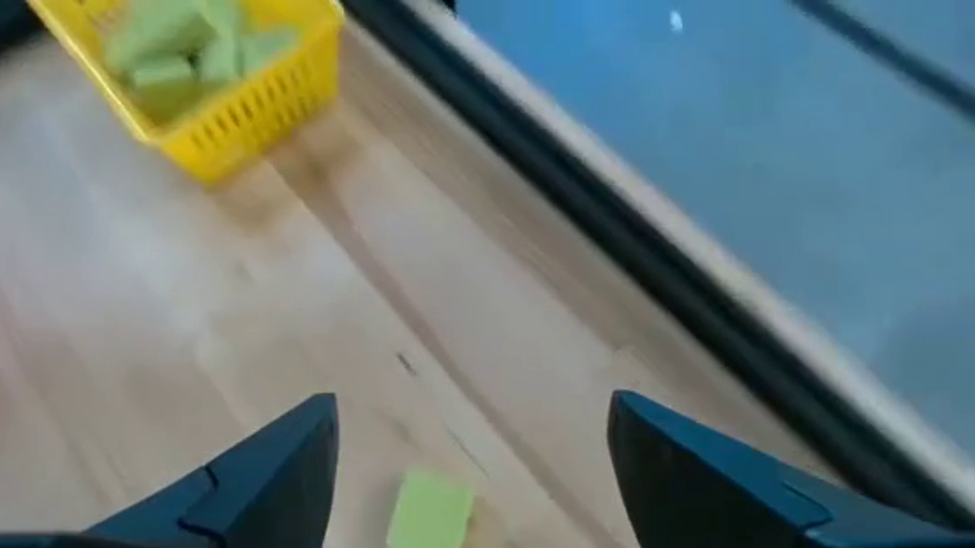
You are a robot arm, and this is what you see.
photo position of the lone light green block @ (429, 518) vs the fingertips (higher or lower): Lower
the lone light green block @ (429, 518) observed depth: 23.0 centimeters
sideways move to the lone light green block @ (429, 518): Left by 0.9 centimeters
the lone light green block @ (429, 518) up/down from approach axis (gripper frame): Down by 10.1 centimeters
